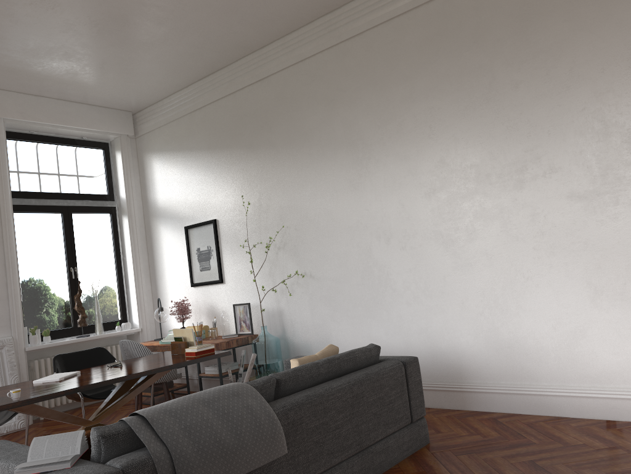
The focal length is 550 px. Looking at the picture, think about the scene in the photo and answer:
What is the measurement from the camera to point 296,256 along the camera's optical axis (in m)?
6.07

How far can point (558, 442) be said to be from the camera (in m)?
3.75

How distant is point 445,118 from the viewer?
4.87 metres

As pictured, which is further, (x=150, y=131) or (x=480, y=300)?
(x=150, y=131)

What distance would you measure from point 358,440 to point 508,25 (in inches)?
136

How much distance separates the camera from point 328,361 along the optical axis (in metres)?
3.58

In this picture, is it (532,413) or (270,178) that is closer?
(532,413)

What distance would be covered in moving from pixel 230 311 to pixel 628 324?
4.39m

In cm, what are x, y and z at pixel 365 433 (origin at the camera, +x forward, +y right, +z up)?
(350, 32, -118)

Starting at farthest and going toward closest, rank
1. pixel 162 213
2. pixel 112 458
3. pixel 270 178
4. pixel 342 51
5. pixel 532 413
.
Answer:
pixel 162 213 > pixel 270 178 > pixel 342 51 > pixel 532 413 > pixel 112 458

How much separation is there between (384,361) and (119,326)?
15.8 feet

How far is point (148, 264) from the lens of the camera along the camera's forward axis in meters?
7.92

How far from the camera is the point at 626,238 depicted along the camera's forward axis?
3985 mm

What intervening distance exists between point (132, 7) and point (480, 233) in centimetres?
377

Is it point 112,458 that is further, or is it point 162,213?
point 162,213

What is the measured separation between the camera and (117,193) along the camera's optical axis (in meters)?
7.95

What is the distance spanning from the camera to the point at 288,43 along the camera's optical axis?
5.99m

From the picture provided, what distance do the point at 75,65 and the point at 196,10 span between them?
1.79m

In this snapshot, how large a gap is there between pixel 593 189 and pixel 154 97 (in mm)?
5644

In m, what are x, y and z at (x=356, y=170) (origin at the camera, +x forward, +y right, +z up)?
(5.51, 0.41, 0.79)

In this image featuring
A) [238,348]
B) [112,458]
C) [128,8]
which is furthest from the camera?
[238,348]

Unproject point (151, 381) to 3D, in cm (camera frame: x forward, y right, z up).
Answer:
(468, -140, -113)

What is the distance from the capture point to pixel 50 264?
714cm
